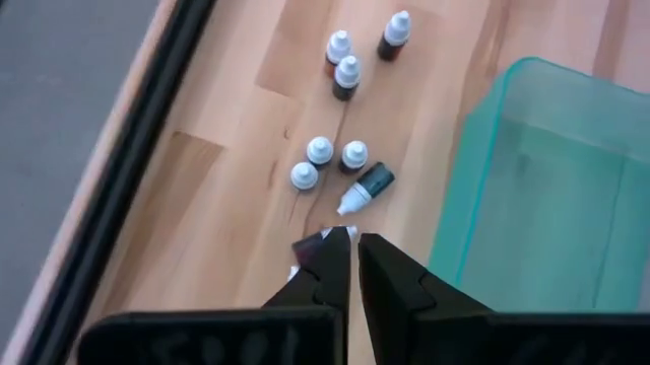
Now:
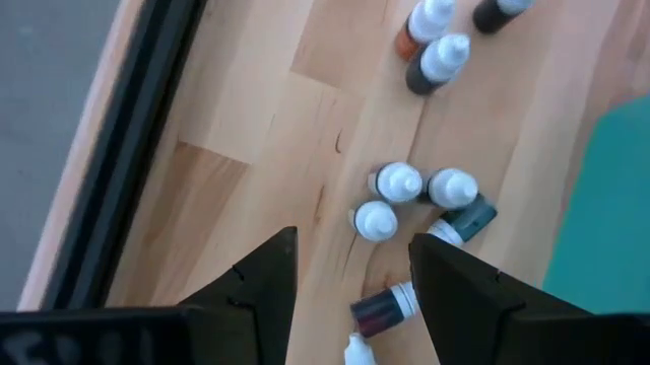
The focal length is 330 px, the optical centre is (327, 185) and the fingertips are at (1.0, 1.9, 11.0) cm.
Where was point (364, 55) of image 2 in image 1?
[303, 75]
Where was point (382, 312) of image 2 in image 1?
[313, 245]
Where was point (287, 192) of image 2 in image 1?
[250, 165]
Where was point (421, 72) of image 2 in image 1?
[336, 82]
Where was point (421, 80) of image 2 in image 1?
[339, 88]
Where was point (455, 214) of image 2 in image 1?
[364, 176]
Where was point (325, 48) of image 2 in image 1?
[278, 70]
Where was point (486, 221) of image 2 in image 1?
[387, 182]
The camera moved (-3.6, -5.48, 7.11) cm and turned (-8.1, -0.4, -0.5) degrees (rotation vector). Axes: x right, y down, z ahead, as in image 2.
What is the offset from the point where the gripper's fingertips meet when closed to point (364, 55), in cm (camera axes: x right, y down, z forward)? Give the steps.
Match in image 1: (303, 75)
Lens distortion: small
With the camera's turn undone = (303, 75) rotated by (8.1, 0.4, 0.5) degrees = (305, 20)
Shift in x = 305 - 364 = -59 px
Pixels from centre = 305 - 327 = -22 px
Depth = (focal length * move right - pixels from centre * move ahead) / shift = (330 * (-3.6) - (-22) * 7.11) / (-59) = (-1188 - (-156.42)) / (-59) = -1031.58 / (-59) = 17.5 cm
Right of the camera = (x - centre x) * depth / focal length = (364 - 327) * 17.5 / 330 = 2.0 cm
Down from the camera = (y - centre y) * depth / focal length = (55 - 185) * 17.5 / 330 = -6.9 cm
Offset = (right, down, depth) - fingertips = (2.0, -6.9, 17.5) - (1.0, 1.9, 11.0) = (1.0, -8.8, 6.5) cm
Is that point where the fingertips would close? no
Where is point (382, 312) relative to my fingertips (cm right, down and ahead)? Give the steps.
Match in image 1: (313, 245)
Lens distortion: small
With the camera's turn undone = (313, 245) rotated by (8.1, 0.4, 0.5) degrees = (315, 198)
Shift in y = 198 - 312 = -114 px
Pixels from centre = 198 - 185 = 13 px
Depth = (focal length * move down - pixels from centre * move ahead) / shift = (330 * (-5.48) - 13 * 7.11) / (-114) = (-1808.4 - 92.43) / (-114) = -1900.83 / (-114) = 16.7 cm
Right of the camera = (x - centre x) * depth / focal length = (382 - 327) * 16.7 / 330 = 2.8 cm
Down from the camera = (y - centre y) * depth / focal length = (312 - 185) * 16.7 / 330 = 6.4 cm
Offset = (right, down, depth) - fingertips = (2.8, 6.4, 16.7) - (1.0, 1.9, 11.0) = (1.8, 4.5, 5.7) cm
Is that point where the fingertips would close? no
